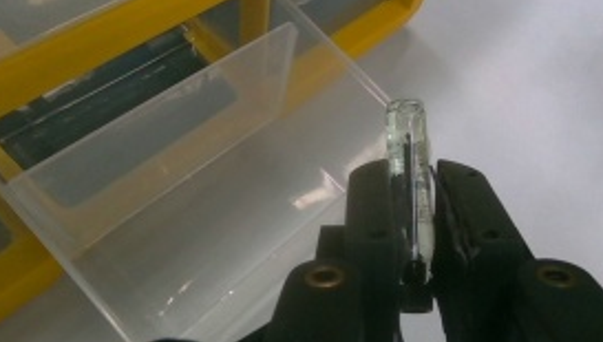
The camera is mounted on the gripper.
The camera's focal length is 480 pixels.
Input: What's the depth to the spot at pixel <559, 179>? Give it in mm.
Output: approx. 296 mm
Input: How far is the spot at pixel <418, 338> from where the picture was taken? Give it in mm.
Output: approx. 242 mm
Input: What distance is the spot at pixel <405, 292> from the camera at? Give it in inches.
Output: approx. 3.3 in
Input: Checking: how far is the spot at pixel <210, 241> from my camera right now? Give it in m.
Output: approx. 0.251 m
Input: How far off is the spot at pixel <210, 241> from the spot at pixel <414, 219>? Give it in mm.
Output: approx. 180 mm
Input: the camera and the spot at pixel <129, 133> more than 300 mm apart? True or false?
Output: false
